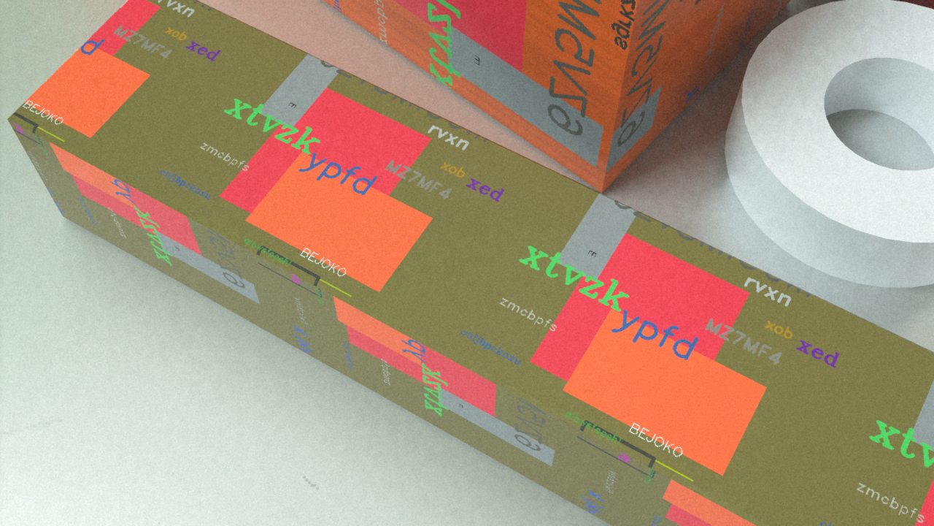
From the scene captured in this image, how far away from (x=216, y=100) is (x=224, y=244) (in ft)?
0.106

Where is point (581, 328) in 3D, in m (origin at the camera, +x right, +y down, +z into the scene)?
(0.021, 0.012, 0.200)

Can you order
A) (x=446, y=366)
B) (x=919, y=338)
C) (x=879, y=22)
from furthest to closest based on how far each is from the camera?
(x=879, y=22)
(x=919, y=338)
(x=446, y=366)

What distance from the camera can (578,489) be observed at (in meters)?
0.214

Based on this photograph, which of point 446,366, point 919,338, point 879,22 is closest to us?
point 446,366

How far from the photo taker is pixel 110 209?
0.234 meters

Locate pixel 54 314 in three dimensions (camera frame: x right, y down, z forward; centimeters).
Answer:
(-9.0, 1.1, 24.4)

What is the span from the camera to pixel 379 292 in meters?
0.204

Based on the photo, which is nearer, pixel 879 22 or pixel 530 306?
pixel 530 306

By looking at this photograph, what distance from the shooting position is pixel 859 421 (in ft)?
0.626

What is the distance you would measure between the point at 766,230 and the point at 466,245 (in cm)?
8.2

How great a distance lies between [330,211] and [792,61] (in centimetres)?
11.6

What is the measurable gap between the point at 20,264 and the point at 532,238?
12.0cm

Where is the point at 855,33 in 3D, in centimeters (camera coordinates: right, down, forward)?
(9.1, -5.4, 26.0)

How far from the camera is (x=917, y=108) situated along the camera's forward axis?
0.265 metres

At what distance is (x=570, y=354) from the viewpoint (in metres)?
0.197

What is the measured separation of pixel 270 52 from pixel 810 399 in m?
0.128

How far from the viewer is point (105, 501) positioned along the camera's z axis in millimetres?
222

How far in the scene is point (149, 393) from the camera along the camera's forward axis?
9.22 inches

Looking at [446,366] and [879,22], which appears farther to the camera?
[879,22]

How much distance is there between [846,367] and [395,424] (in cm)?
9.0

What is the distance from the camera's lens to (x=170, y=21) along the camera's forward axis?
0.237 meters
